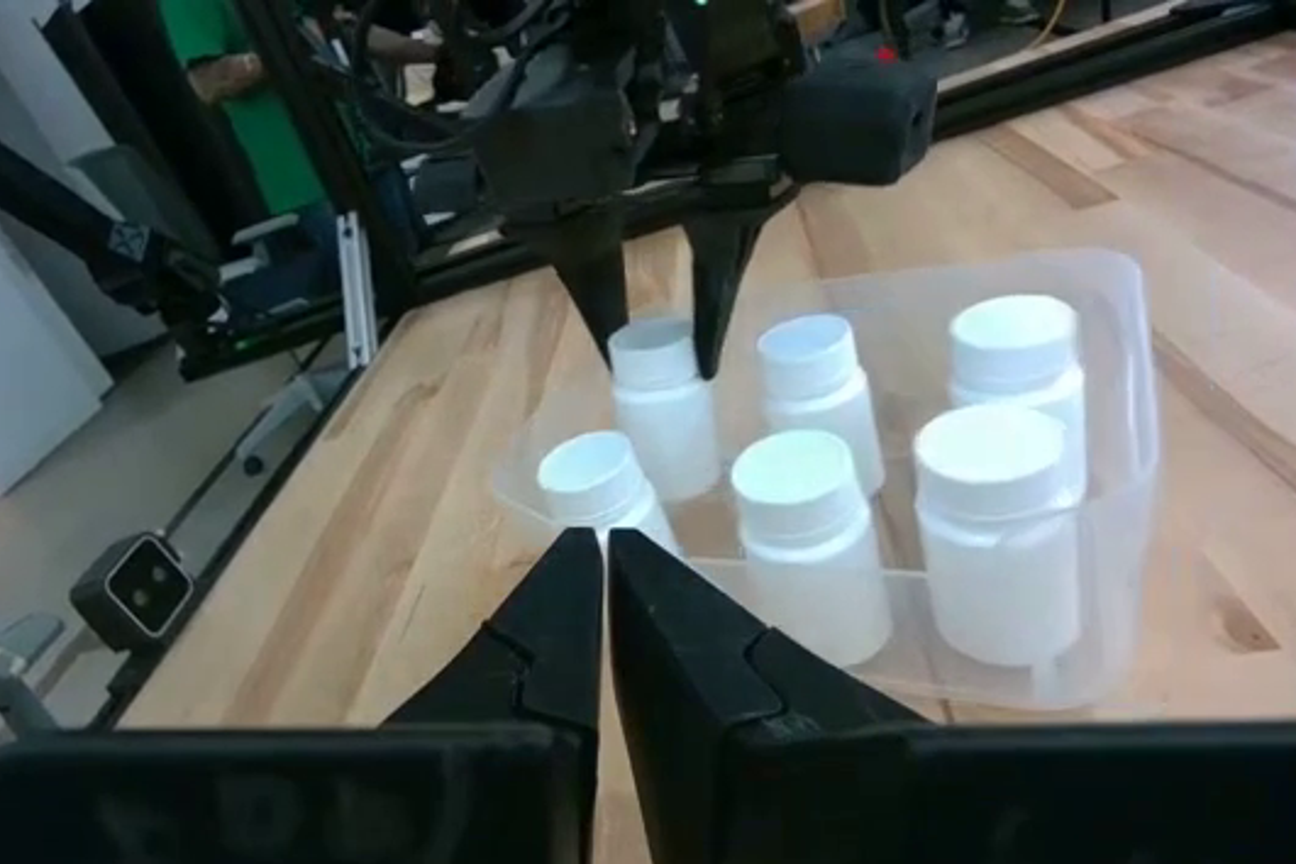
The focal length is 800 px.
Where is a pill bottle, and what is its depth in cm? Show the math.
Pixel: (994, 474)
Edges: (988, 404), (1007, 664)
Size in the image = √((1007 − 988)² + (664 − 404)²) = 261 px
Real size ≈ 7.3 cm
Distance = focal length × real size / size in the image = 800 × 7.3 / 261 = 22.4 cm
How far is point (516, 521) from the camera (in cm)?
41.2
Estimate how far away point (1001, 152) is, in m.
0.576
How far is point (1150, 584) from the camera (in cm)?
25.2
